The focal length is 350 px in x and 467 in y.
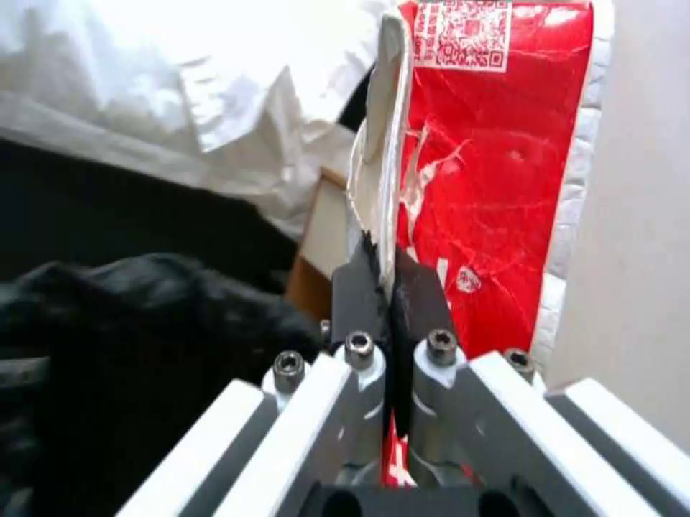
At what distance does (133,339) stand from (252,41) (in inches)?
19.10

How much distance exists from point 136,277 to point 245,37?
1.540 ft

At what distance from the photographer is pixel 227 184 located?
2.128 ft

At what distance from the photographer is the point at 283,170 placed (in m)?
0.68

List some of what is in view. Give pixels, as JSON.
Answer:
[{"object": "wrapper", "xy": [496, 180]}]

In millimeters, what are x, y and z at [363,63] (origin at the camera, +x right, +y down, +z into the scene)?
(52, -415, 975)

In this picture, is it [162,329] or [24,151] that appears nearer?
[162,329]

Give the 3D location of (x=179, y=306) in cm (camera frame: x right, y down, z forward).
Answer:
(-10.5, 2.2, 22.1)

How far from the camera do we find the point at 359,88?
0.98 m

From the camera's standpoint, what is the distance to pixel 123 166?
540mm

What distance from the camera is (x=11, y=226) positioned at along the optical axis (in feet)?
1.64

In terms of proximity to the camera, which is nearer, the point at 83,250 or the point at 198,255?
the point at 83,250

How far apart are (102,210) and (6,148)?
0.13 meters

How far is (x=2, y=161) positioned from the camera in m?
0.47

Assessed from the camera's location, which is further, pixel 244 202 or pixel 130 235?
pixel 244 202

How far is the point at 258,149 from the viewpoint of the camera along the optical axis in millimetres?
613

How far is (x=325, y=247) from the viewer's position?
77.1cm

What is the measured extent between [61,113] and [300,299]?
521 millimetres
